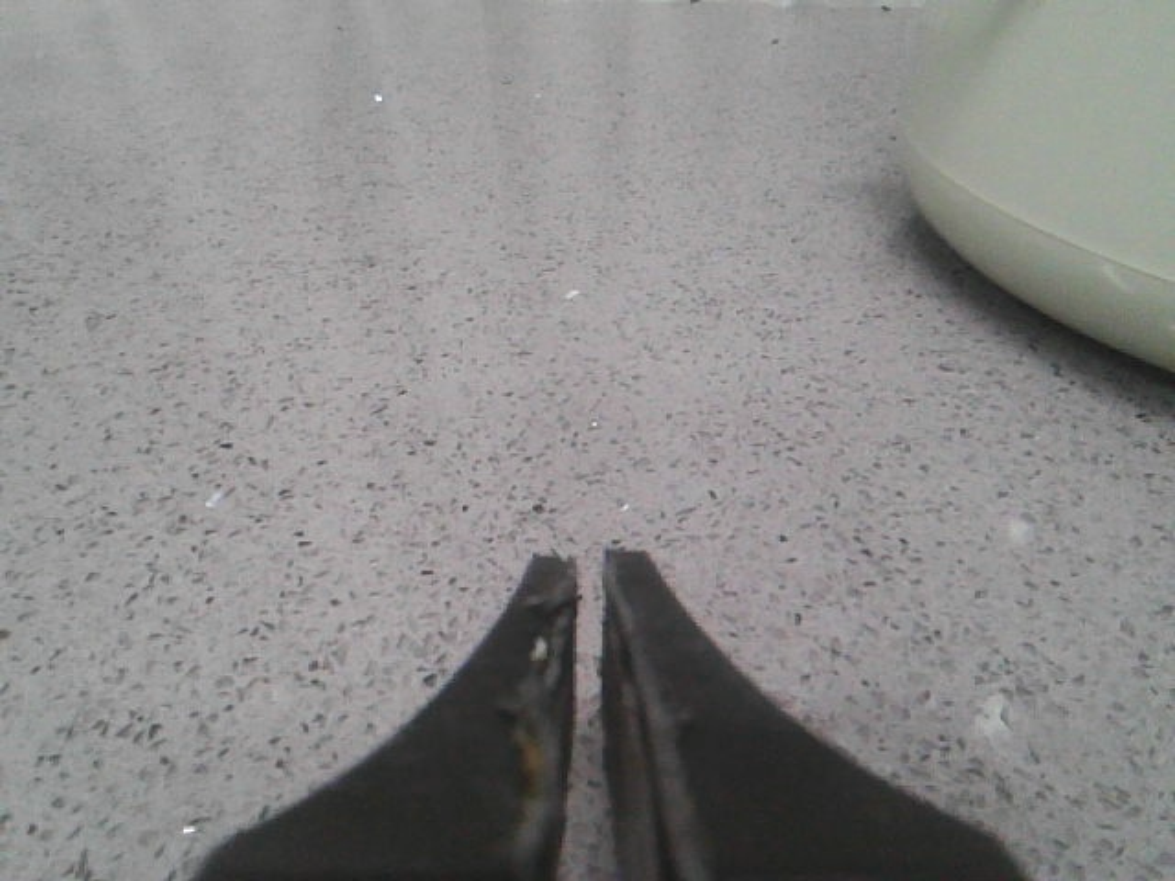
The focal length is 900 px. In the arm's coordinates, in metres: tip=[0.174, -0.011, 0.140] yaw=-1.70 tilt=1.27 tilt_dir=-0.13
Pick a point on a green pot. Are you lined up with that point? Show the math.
Green pot: at (1058, 166)
Where the gripper would land if lowered straight down: (576, 816)
Offset right in the image ≈ 0.114 m
Offset up in the image ≈ 0.137 m
Image right, in the arm's axes = (cos(yaw), sin(yaw)) = (cos(-1.70), sin(-1.70)) = (-0.129, -0.992)
Image up, in the arm's axes = (-sin(yaw), cos(yaw)) = (0.992, -0.129)
Move = offset right × image right + offset up × image up = 0.114 × (-0.129, -0.992) + 0.137 × (0.992, -0.129) = (0.121, -0.131) m
Goal = tip + move = (0.174, -0.011) + (0.121, -0.131) = (0.295, -0.142) m
Length of the move = √(0.121² + (-0.131)²) = 0.178 m
Lined up (within 0.02 m)? 0.178 ≥ 0.02, so no
